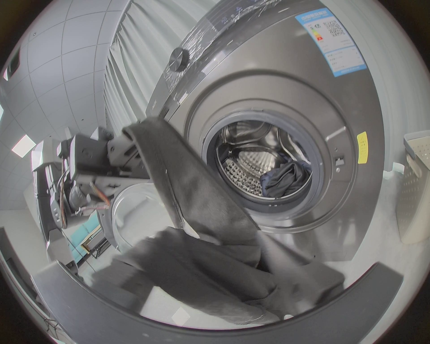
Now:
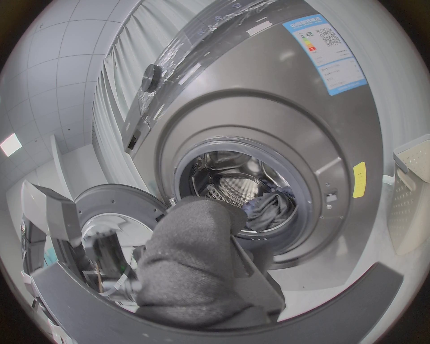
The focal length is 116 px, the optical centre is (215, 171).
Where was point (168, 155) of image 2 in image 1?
[197, 127]
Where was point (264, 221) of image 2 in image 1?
[281, 188]
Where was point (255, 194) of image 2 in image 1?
[272, 167]
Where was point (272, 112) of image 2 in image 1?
[288, 88]
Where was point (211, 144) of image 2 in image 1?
[238, 115]
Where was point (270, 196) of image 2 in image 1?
[287, 165]
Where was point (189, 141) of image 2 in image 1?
[217, 113]
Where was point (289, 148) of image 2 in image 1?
[302, 117]
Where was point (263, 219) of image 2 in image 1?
[280, 186]
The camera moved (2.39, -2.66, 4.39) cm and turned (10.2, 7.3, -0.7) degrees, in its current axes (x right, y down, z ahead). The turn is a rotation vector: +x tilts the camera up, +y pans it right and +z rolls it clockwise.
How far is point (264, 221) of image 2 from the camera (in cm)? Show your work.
Match in image 1: (281, 188)
Lens distortion: too large to triangulate
Depth ≈ 29.7 cm
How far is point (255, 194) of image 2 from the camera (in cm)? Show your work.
Match in image 1: (272, 167)
Lens distortion: small
With the camera's turn undone = (272, 167) rotated by (-10.2, -7.3, 0.7) degrees = (255, 188)
Parallax in y = 188 - 194 = -6 px, too small to triangulate
Depth ≈ 52.2 cm
